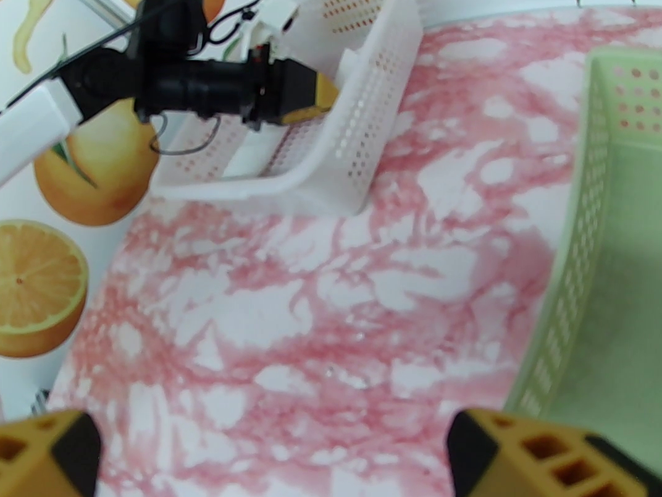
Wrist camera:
Q: Is the white basket at x=321, y=170 still farther away than 3.7 inches along the line the tool tip is pointing?
Options: Yes | No
A: Yes
Q: Left of the end effector or right of it, where's the green basket at x=609, y=357?
Options: right | left
A: right
Q: How far in front of the end effector tip, along its axis, is the green basket at x=609, y=357?
Options: 2.4 inches | 1.2 inches
A: 2.4 inches
Q: Tell me the sideways distance I'd have to cover to line up with the white basket at x=321, y=170.
Options: 1.2 inches right | 1.2 inches left
A: 1.2 inches right
